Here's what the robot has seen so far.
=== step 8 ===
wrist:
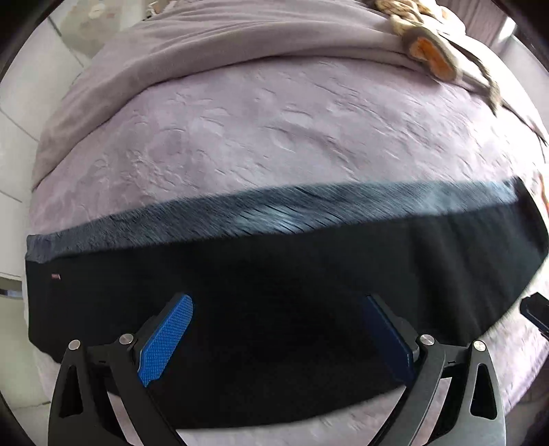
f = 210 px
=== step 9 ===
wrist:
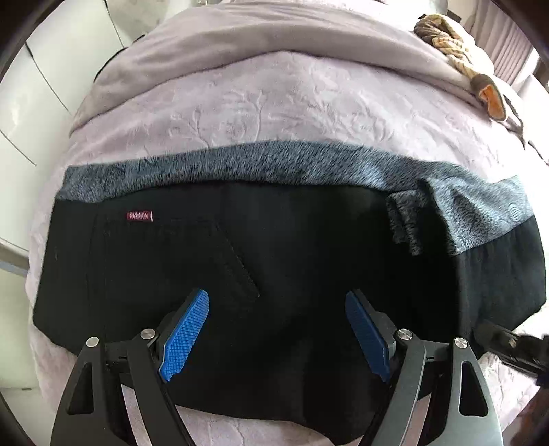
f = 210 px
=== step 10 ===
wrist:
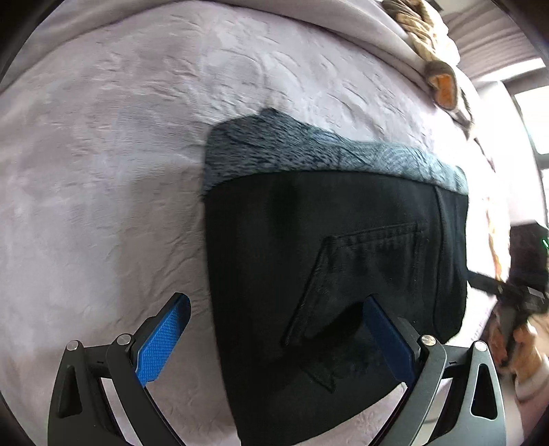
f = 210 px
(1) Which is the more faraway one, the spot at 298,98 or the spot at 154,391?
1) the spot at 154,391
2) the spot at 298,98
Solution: 2
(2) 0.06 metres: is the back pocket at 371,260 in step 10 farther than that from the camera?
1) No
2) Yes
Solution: 2
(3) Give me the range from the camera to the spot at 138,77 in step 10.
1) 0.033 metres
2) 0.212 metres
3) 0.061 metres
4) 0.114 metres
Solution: 4
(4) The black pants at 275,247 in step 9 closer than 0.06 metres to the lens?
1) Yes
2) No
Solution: 2
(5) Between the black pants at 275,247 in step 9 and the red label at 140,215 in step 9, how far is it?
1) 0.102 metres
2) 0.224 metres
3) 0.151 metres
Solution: 1
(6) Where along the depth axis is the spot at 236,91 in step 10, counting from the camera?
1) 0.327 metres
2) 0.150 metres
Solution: 2
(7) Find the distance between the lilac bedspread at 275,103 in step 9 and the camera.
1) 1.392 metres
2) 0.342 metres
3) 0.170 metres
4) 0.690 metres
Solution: 3
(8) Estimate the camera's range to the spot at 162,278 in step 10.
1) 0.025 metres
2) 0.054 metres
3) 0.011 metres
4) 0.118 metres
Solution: 4
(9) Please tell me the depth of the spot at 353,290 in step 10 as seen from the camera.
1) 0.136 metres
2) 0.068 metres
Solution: 1
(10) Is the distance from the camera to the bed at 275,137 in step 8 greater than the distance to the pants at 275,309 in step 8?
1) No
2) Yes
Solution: 2
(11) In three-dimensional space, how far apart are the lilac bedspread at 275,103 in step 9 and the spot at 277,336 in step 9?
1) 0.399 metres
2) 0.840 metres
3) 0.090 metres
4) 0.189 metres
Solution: 4
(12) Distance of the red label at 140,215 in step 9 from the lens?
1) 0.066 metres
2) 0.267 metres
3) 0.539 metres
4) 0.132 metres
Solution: 4
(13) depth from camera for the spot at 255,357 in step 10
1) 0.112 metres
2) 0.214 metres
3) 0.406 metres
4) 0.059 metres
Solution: 1
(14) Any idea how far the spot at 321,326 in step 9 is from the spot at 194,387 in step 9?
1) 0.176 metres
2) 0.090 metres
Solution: 2
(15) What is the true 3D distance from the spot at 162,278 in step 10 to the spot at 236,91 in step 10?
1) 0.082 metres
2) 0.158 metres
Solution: 2
